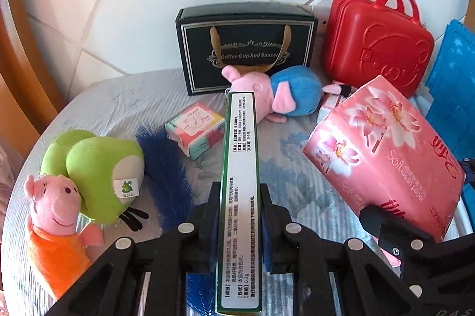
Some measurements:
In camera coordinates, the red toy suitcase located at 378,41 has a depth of 12.9 in.
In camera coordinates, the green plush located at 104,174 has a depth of 8.5 in.
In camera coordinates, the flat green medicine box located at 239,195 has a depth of 4.1 in.
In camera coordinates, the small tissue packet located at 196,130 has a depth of 12.8 in.
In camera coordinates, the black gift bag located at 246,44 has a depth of 14.5 in.
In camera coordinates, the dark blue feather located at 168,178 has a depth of 11.9 in.
